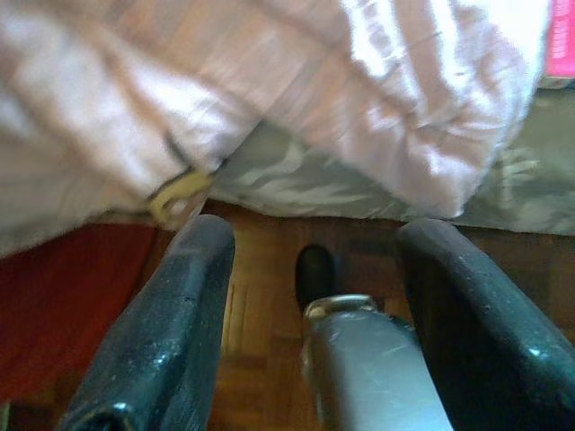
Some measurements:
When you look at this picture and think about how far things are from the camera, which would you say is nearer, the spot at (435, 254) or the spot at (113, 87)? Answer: The spot at (435, 254)
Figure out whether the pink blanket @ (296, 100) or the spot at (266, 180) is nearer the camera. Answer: The pink blanket @ (296, 100)
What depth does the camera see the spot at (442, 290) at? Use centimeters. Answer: 7.4cm
